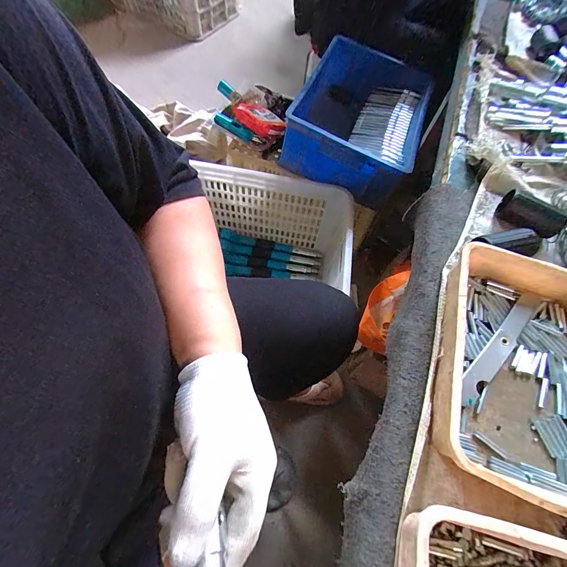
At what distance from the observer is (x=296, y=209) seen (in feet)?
2.824

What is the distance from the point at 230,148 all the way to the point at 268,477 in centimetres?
87.0

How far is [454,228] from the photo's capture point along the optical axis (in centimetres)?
36.1

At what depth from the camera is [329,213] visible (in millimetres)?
843

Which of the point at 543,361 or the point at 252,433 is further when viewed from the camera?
the point at 543,361

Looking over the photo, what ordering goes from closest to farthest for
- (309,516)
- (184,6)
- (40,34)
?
1. (40,34)
2. (309,516)
3. (184,6)

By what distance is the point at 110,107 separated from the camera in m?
0.204

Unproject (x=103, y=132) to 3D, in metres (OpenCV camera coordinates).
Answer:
(-0.115, -0.097, 0.196)

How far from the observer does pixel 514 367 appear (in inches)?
11.11

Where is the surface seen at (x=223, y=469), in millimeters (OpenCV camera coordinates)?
(-36, 113, 186)

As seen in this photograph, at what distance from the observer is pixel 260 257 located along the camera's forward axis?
1.021 meters

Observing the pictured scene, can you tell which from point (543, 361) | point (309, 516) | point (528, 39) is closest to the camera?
point (543, 361)

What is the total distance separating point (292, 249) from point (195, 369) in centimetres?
80.4

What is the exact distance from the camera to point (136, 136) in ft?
0.740

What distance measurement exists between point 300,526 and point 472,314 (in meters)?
0.674

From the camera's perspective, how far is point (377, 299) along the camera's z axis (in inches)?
25.49

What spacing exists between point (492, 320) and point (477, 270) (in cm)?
5.2

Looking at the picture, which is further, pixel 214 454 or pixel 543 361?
pixel 543 361

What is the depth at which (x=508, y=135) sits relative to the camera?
448mm

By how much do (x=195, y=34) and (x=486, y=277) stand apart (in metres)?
2.024

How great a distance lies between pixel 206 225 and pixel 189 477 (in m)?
0.210

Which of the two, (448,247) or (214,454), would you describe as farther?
(448,247)

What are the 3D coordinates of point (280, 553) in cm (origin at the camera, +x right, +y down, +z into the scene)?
(-0.7, 60.0, 67.9)
